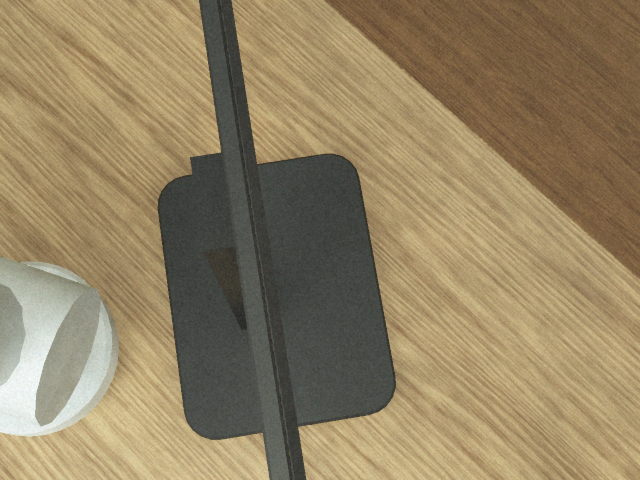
Estimate, in the real 3D scene, the distance from the spot at pixel (358, 306) to the monitor at (306, 273). Use cm.
Answer: about 5.0 centimeters
From this vantage point, how far off is the monitor at (306, 273), in cm?
Answer: about 83.5 centimeters
Could you estimate how far the spot at pixel (475, 255) is from the camera, in cm?
Answer: about 84.8 centimeters
From the camera, how far is the spot at pixel (492, 309), in cm?
Answer: about 83.7 centimeters
How far away from the viewer does the spot at pixel (36, 161) sit, in cm?
Answer: about 87.0 centimeters
If I drew a straight line from the spot at pixel (591, 348) to the spot at pixel (339, 344), how long would it be, in cm?
Answer: about 20.4 centimeters
please estimate depth for the spot at pixel (591, 348)
Use cm.
Answer: about 82.9 centimeters
is the camera less than 40 centimeters away from the spot at pixel (339, 344)
Answer: no
